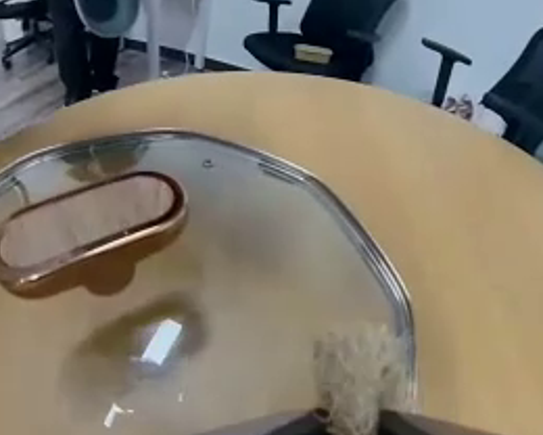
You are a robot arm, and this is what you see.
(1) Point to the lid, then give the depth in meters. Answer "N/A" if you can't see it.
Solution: (170, 331), 0.156 metres
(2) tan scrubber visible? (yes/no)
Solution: Yes.
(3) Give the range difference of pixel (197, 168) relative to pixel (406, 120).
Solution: -0.152 metres.
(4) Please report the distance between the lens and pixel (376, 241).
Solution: 0.205 metres.
